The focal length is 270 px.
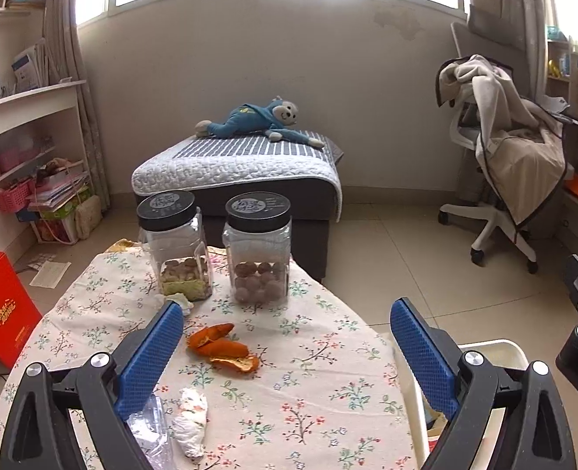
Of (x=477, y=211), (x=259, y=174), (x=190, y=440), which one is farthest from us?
(x=477, y=211)

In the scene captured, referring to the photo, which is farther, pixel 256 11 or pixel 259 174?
pixel 256 11

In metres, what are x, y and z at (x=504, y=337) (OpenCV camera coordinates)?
(0.673, 0.324, 0.599)

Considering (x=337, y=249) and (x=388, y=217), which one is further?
(x=388, y=217)

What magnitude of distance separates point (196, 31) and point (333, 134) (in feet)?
2.615

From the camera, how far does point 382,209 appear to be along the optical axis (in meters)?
1.294

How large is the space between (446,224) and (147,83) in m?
1.589

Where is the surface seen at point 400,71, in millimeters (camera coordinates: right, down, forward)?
(516, -748, 997)

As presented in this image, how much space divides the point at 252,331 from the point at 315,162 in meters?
0.444

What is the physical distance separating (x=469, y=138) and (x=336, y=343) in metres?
1.026

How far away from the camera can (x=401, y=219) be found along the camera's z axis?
3.969ft

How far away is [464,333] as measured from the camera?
640 millimetres

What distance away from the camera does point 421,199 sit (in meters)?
1.330

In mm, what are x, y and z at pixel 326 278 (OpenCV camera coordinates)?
(123, 141, 869)

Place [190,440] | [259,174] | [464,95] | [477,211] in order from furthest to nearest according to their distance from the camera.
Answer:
[477,211] > [464,95] > [259,174] > [190,440]

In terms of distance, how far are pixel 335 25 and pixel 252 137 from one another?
65.3 centimetres

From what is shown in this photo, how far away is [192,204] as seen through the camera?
0.367 m

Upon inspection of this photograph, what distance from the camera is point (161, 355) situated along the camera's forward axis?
0.087 meters

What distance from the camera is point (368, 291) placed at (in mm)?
818

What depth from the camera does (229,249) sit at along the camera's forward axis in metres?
0.372

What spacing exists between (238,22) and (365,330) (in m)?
1.205

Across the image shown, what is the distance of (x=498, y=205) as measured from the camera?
0.994m

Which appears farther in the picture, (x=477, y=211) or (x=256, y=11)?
(x=477, y=211)
